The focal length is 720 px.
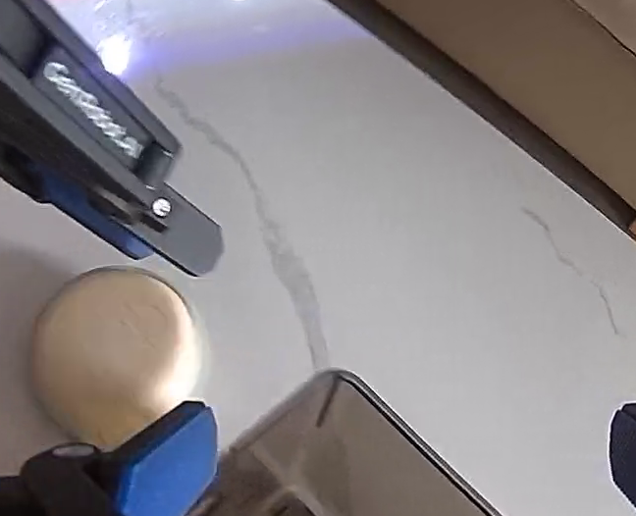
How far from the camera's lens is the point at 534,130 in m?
1.030

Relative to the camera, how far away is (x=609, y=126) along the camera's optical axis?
91.5 cm

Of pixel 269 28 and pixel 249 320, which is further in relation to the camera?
pixel 269 28

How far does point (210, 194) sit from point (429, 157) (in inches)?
6.38

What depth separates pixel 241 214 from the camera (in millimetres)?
471

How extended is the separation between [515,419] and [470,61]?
0.719 m

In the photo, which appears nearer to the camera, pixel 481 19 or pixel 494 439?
pixel 494 439

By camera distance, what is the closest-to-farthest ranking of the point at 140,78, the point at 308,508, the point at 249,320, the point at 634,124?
the point at 308,508
the point at 249,320
the point at 140,78
the point at 634,124

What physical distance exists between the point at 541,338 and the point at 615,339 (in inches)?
2.27

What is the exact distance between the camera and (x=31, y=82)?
0.403 feet

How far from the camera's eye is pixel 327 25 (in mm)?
586

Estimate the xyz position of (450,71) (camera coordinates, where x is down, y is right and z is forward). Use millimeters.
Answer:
(-285, 197, 1077)

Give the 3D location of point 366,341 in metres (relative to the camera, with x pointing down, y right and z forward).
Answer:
(0.050, 0.029, 0.437)

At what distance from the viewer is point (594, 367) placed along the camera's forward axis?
1.486 feet

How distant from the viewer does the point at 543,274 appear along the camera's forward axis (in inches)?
19.16

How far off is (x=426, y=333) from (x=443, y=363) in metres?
0.022

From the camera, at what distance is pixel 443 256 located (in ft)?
1.574

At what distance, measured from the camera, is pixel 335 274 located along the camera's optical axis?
1.506 feet

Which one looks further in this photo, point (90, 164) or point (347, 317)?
point (347, 317)

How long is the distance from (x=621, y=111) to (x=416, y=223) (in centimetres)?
54.3

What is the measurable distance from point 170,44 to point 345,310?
0.257 meters

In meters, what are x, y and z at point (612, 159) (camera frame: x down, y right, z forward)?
(-0.137, 0.405, 0.949)

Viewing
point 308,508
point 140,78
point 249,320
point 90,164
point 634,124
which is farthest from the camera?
point 634,124
